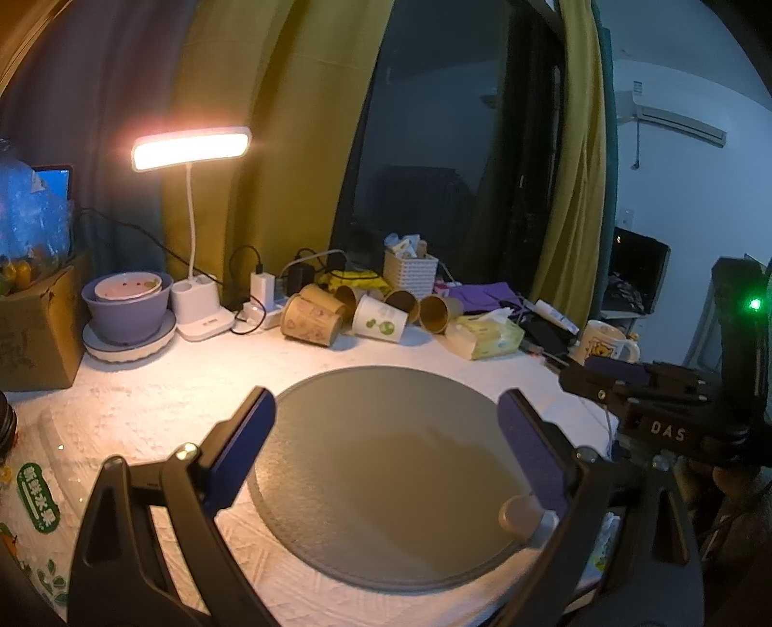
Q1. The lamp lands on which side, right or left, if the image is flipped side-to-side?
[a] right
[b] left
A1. [a] right

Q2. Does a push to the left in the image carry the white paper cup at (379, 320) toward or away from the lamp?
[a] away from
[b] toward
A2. [b] toward

